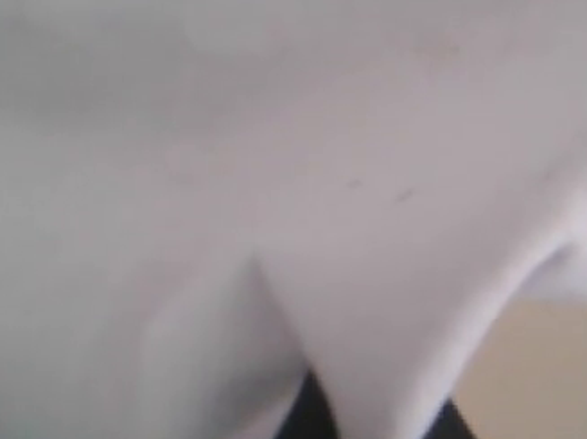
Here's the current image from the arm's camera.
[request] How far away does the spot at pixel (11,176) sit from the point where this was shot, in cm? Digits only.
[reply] 19.2
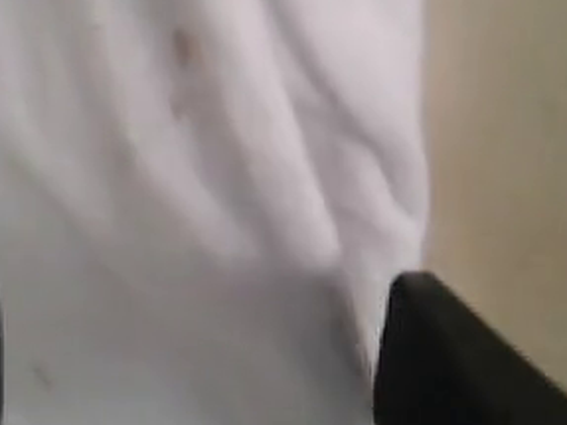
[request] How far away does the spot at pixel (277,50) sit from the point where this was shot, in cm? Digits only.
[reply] 12.6
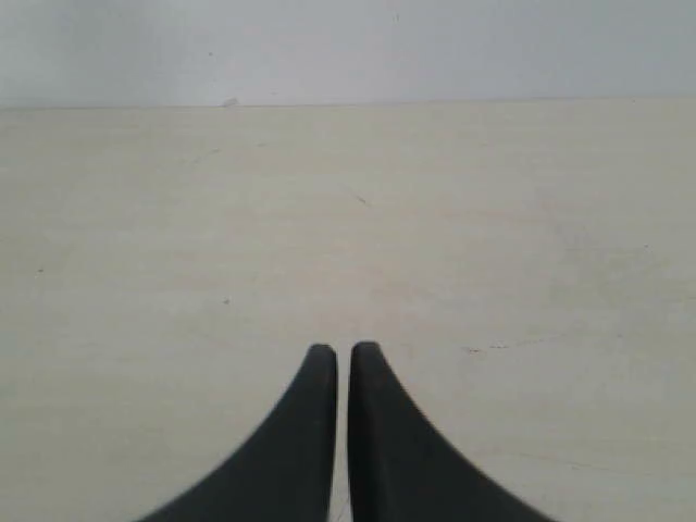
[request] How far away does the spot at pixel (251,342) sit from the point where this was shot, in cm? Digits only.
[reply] 35.1
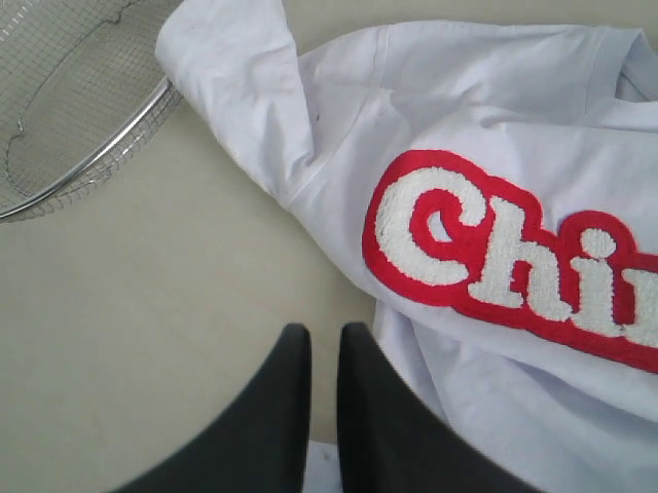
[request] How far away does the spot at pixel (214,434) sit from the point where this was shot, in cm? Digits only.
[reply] 7.3
